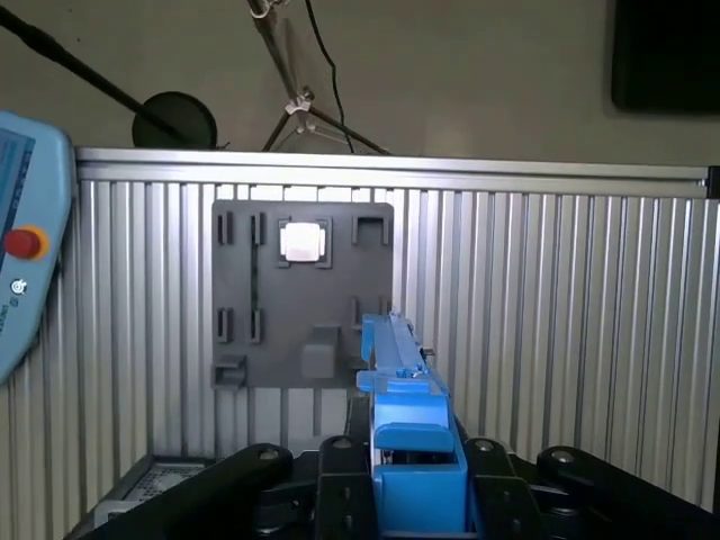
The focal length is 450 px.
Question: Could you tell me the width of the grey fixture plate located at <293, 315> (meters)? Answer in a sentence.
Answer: The true width of the grey fixture plate located at <293, 315> is 0.201 m.

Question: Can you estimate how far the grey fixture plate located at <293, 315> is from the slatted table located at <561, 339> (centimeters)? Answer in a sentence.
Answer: In the real scene, the slatted table located at <561, 339> and the grey fixture plate located at <293, 315> are separated by 31.8 cm, point to point.

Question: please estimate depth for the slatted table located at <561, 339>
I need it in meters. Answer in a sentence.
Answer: In camera coordinates, the slatted table located at <561, 339> has a depth of 0.528 m.

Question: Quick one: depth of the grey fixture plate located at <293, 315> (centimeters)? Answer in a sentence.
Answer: The grey fixture plate located at <293, 315> has a depth from the camera of 50.7 cm.

